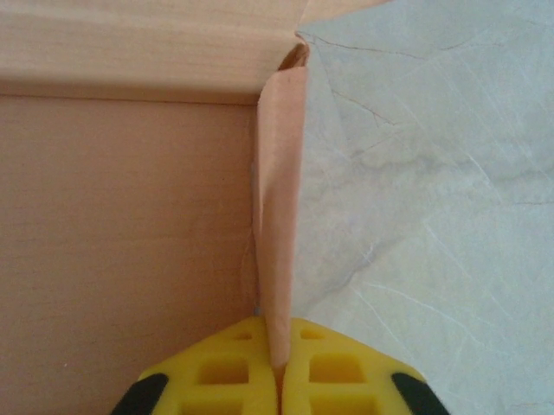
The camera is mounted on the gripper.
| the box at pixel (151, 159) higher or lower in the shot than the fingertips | higher |
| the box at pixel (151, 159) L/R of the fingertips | left |
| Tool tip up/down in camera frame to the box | up |
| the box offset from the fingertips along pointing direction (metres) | 0.020 |
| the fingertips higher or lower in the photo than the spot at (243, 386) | higher |
